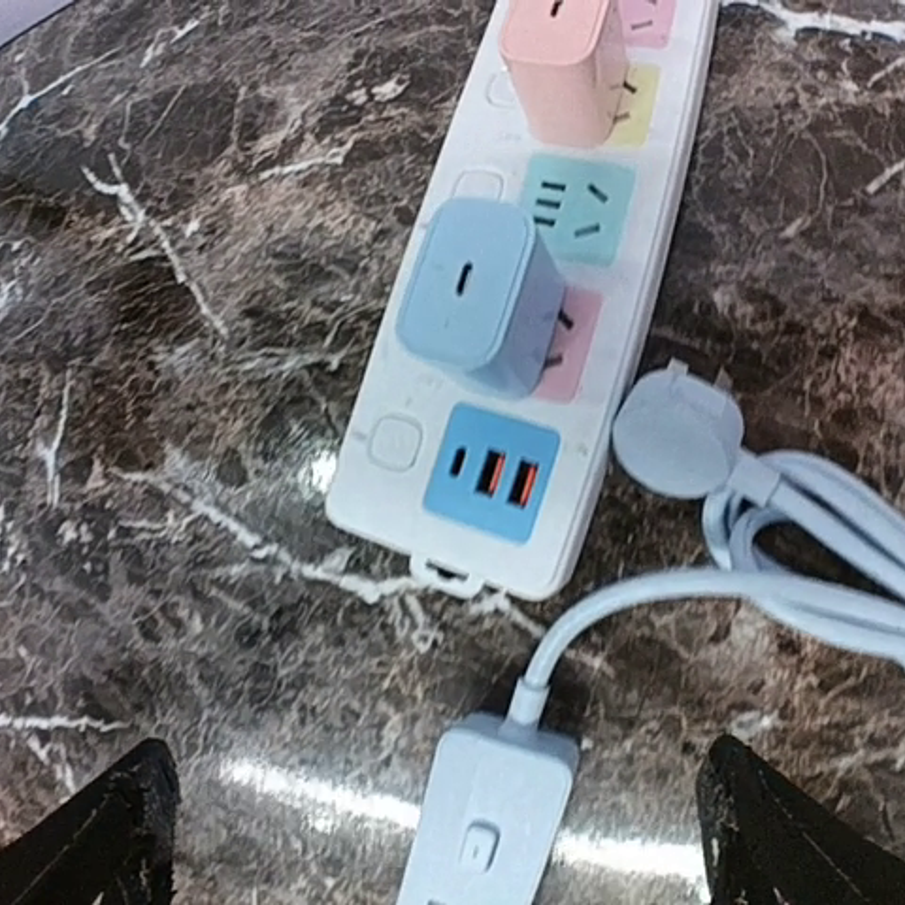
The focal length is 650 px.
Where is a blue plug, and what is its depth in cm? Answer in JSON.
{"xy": [483, 296], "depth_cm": 14.6}
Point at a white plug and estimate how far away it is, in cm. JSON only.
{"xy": [500, 781], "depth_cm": 17.8}
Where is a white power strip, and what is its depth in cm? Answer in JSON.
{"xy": [379, 500], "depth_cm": 19.6}
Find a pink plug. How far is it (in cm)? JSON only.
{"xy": [562, 46], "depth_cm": 14.5}
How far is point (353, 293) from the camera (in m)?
0.240
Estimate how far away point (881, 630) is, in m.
0.145
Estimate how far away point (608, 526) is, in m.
0.202
